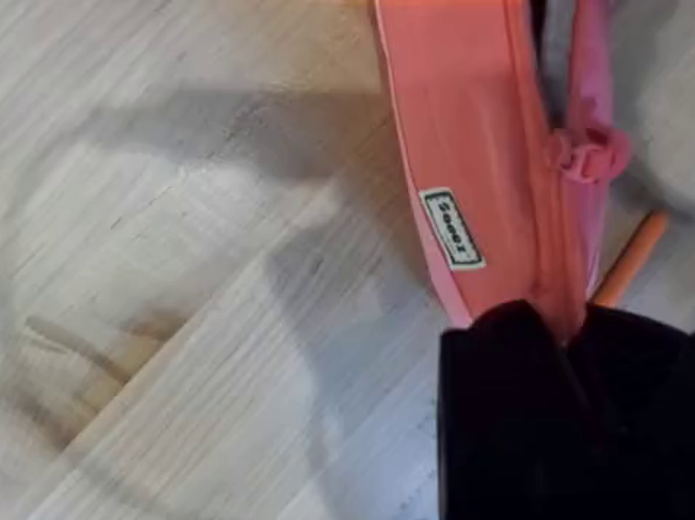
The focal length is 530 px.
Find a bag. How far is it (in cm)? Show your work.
Pixel: (510, 172)
Edges: (407, 180), (627, 145)
Size in the image = sqrt((627 - 407)**2 + (180 - 145)**2) = 223 px
Real size ~ 7.9 cm
Depth = focal length * real size / size in the image = 530 * 7.9 / 223 = 18.8 cm
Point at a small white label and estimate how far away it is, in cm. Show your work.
Pixel: (465, 260)
Edges: (435, 188), (468, 269)
Size in the image = sqrt((468 - 435)**2 + (269 - 188)**2) = 87 px
Real size ~ 3.2 cm
Depth = focal length * real size / size in the image = 530 * 3.2 / 87 = 19.5 cm
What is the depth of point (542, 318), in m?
0.17
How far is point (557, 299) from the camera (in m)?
0.17
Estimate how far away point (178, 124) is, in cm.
21.8
